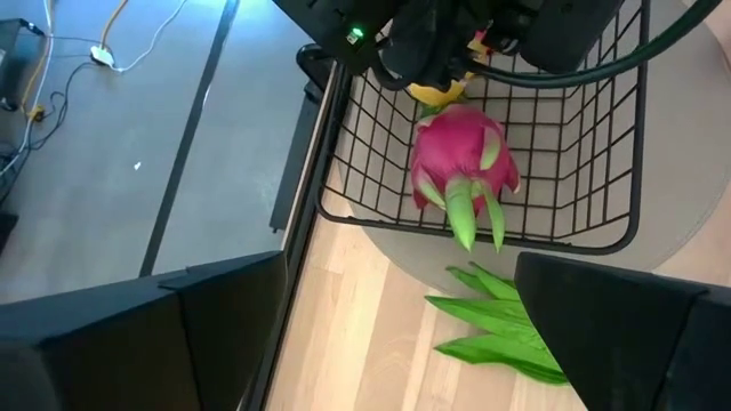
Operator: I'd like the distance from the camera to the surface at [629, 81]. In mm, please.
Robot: 358 mm.
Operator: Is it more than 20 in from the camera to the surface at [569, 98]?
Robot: No
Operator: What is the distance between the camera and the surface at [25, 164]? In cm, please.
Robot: 203.9 cm or so.
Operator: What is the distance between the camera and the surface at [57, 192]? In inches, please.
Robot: I'd estimate 73.8 in.
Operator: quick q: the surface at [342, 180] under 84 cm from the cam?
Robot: Yes
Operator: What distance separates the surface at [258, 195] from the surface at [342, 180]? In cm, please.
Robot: Somewhere around 105.3 cm.
